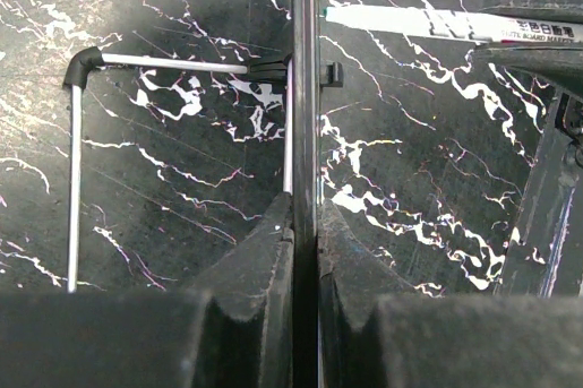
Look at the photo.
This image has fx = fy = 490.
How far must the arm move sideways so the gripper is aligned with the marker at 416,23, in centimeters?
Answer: 3.9 centimeters to the right
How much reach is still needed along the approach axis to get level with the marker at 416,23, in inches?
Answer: 2.4 inches
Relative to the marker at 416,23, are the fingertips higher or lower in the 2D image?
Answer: lower
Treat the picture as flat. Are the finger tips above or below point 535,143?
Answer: below
